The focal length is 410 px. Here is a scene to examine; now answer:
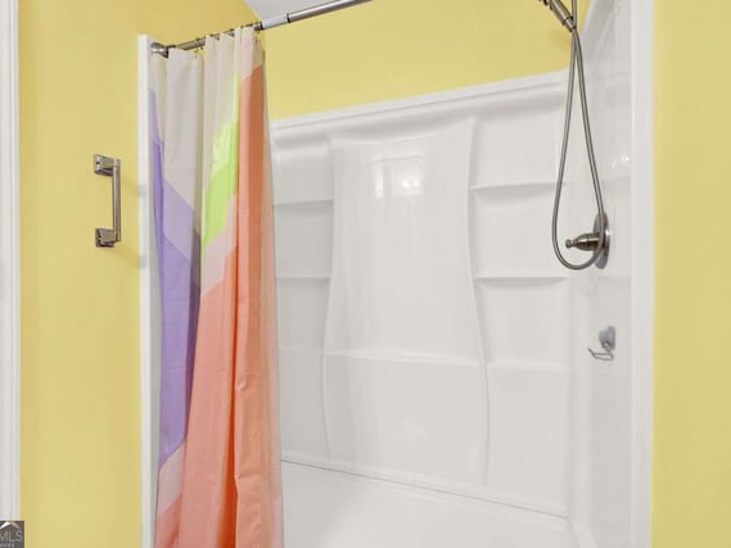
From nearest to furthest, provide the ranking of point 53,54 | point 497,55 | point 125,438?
point 53,54, point 125,438, point 497,55

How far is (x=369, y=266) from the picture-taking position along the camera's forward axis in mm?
1898

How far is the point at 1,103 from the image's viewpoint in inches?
35.3

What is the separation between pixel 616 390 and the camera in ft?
3.41

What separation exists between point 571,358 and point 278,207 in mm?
1467

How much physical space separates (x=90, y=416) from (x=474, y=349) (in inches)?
53.2

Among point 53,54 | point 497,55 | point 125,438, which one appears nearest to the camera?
point 53,54

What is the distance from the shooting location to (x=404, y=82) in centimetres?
179

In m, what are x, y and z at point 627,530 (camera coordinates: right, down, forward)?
(0.58, 0.57, 0.93)

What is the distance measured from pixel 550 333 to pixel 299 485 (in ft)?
4.13

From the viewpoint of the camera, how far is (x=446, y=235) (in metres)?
1.76

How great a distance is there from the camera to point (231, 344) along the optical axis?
1.12m

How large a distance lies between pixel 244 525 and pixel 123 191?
1012mm

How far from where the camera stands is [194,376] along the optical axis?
1.16m

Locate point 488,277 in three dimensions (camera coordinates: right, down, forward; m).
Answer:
(0.51, 0.02, 1.72)

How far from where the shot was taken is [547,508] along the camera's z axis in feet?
5.20

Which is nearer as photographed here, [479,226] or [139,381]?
[139,381]

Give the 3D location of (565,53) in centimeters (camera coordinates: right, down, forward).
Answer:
(75, -83, 157)

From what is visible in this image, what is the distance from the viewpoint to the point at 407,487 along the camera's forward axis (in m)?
1.79

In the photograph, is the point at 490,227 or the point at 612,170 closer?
the point at 612,170

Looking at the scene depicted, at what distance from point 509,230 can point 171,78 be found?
1330mm

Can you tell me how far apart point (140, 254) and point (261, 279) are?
1.33 feet

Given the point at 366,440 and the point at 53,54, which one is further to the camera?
the point at 366,440
